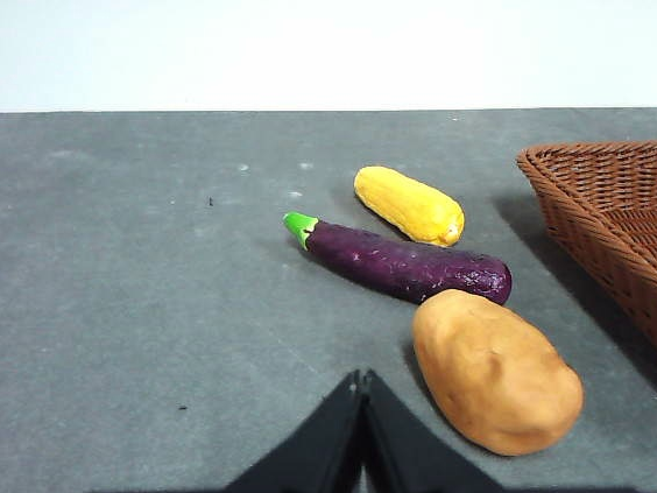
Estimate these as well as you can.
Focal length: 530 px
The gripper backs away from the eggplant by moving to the left.
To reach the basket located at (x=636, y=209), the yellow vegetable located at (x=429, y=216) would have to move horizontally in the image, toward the right.
